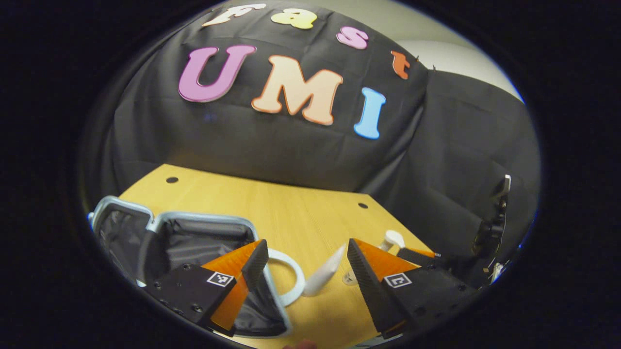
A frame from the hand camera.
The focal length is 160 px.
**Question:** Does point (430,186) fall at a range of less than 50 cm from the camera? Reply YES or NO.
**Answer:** NO

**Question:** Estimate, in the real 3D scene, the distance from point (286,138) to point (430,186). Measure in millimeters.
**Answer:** 757 mm

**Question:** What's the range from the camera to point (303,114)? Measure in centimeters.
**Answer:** 56.0 cm

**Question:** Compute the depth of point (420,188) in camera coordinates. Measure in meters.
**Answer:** 0.670 m

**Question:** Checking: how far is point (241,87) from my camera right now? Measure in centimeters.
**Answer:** 43.3 cm

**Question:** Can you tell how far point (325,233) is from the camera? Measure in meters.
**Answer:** 0.440 m

